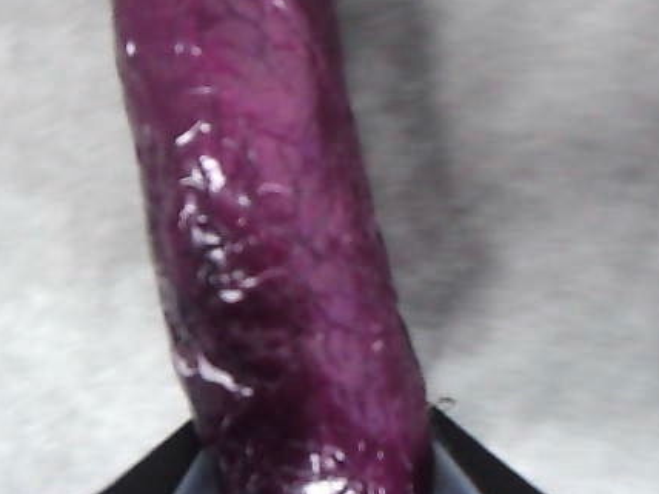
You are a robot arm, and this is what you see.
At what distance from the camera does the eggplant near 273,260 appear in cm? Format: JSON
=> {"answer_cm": 9.1}
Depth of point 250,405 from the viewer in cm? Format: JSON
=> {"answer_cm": 9.4}
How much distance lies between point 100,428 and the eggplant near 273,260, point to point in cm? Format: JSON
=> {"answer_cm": 8.8}
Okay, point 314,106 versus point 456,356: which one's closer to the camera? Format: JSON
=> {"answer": "point 314,106"}
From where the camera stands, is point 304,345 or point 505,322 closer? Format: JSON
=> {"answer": "point 304,345"}
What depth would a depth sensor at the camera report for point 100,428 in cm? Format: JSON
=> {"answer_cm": 15.5}
